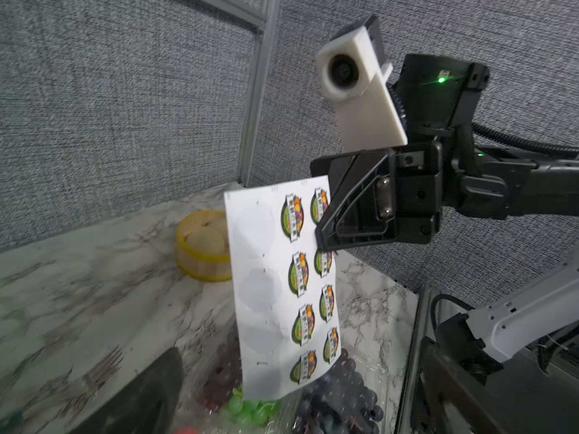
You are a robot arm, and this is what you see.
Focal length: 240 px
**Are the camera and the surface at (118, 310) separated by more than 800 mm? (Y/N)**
N

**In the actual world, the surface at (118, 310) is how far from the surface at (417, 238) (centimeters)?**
45.9 cm

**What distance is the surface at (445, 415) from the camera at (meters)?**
0.063 m

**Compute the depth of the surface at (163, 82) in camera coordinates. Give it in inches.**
21.9 in

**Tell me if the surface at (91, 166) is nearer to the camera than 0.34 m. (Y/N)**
N

